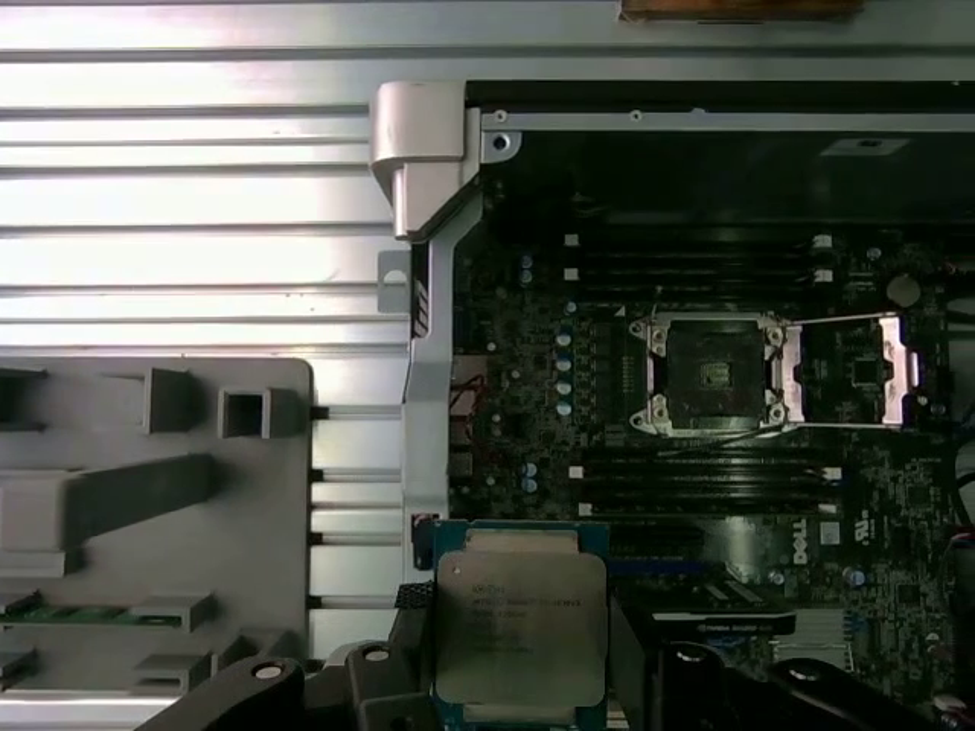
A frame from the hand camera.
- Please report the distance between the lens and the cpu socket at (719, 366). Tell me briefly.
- Close to 362 millimeters.
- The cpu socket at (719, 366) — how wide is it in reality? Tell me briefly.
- roughly 86 millimeters
